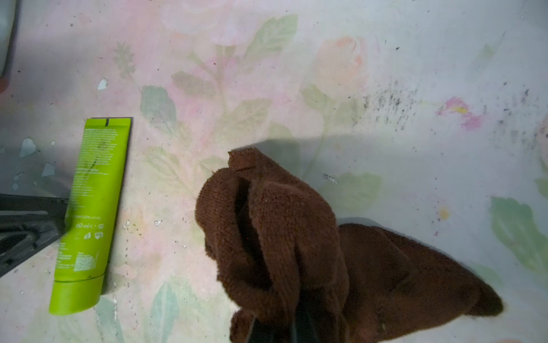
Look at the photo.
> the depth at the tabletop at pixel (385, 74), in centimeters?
around 15.1 centimeters
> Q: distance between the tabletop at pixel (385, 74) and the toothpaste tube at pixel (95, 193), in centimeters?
around 25.6 centimeters
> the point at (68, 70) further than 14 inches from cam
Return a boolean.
false
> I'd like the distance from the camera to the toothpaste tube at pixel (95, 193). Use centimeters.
around 16.3 centimeters
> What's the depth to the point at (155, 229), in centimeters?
around 17.0 centimeters
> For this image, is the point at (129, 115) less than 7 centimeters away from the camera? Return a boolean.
false
